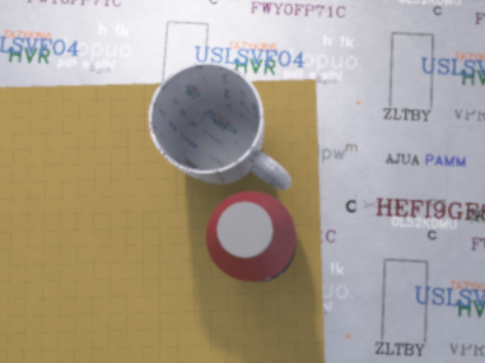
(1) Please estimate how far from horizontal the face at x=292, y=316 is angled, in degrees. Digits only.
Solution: 0
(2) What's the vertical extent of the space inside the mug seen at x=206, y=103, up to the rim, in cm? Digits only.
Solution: 9.4
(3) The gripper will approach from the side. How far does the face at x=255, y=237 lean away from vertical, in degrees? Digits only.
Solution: 90
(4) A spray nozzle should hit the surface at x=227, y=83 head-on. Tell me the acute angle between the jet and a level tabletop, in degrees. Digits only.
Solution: 3
